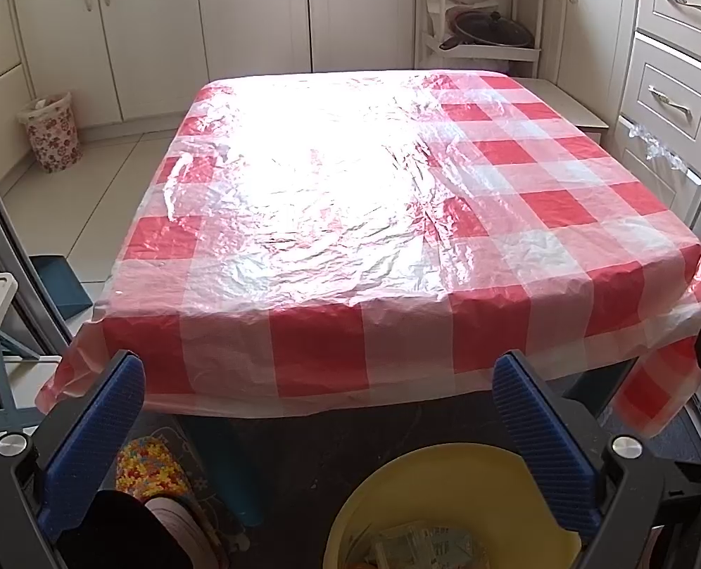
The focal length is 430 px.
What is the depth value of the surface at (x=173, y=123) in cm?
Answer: 146.7 cm
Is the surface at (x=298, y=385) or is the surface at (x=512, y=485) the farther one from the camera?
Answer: the surface at (x=512, y=485)
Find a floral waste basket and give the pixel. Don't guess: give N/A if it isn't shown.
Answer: (x=52, y=131)
